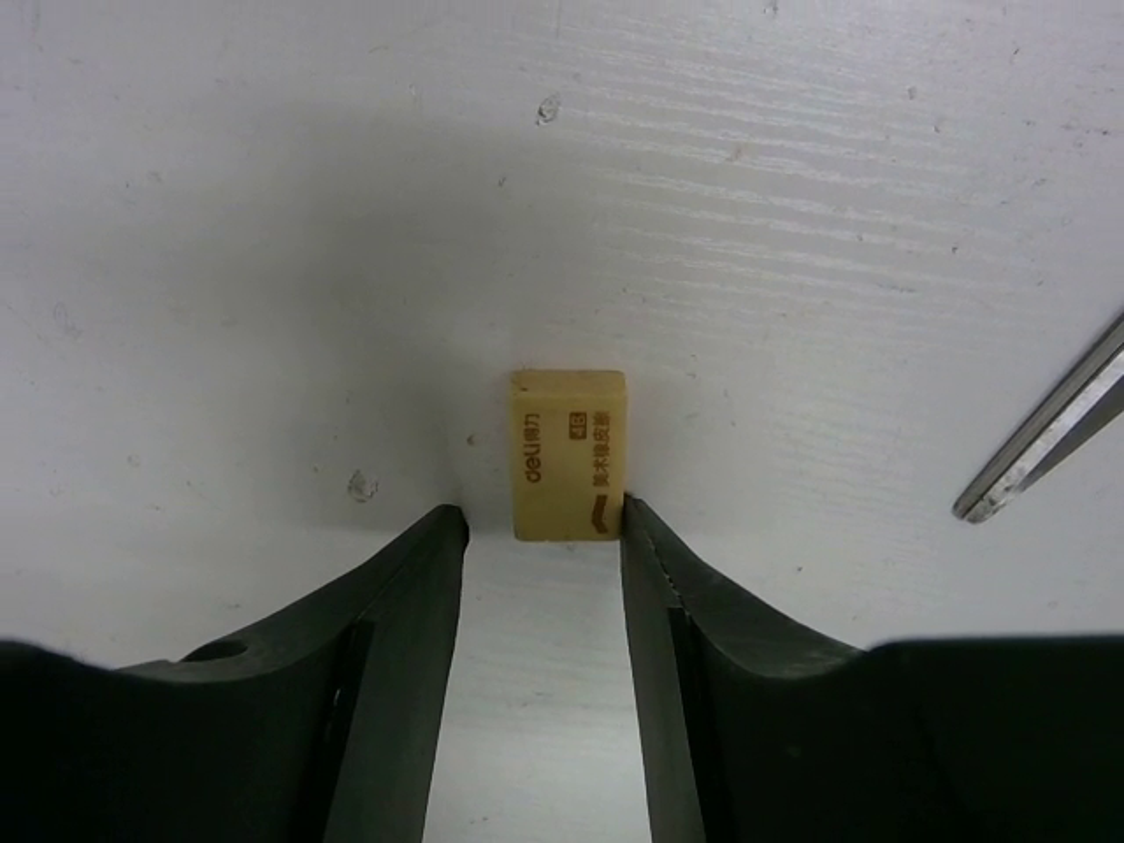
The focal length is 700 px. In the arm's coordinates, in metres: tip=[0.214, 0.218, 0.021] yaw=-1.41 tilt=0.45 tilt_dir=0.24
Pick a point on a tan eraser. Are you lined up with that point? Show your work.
Tan eraser: pixel (568, 413)
Spot straight below the gripper: (540, 516)
Offset right in the picture ≈ 0.006 m
Offset up in the picture ≈ 0.026 m
Picture right, in the arm's axes = (cos(yaw), sin(yaw)) = (cos(-1.41), sin(-1.41)) = (0.160, -0.987)
Picture up, in the arm's axes = (-sin(yaw), cos(yaw)) = (0.987, 0.160)
Move = offset right * picture right + offset up * picture up = 0.006 * (0.160, -0.987) + 0.026 * (0.987, 0.160) = (0.027, -0.002) m
Target = tip + move = (0.214, 0.218) + (0.027, -0.002) = (0.241, 0.216) m
Distance to move = sqrt(0.027^2 + (-0.002)^2) = 0.027 m
Lined up (within 0.02 m)? 0.027 >= 0.02, so no
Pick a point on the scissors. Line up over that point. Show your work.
Scissors: pixel (1086, 399)
Spot straight below the gripper: (540, 516)
Offset right in the picture ≈ 0.110 m
Offset up in the picture ≈ 0.027 m
Picture right, in the arm's axes = (cos(yaw), sin(yaw)) = (cos(-1.41), sin(-1.41)) = (0.160, -0.987)
Picture up, in the arm's axes = (-sin(yaw), cos(yaw)) = (0.987, 0.160)
Move = offset right * picture right + offset up * picture up = 0.110 * (0.160, -0.987) + 0.027 * (0.987, 0.160) = (0.044, -0.104) m
Target = tip + move = (0.214, 0.218) + (0.044, -0.104) = (0.258, 0.114) m
Distance to move = sqrt(0.044^2 + (-0.104)^2) = 0.113 m
Lined up before the move (within 0.02 m)? 0.113 >= 0.02, so no
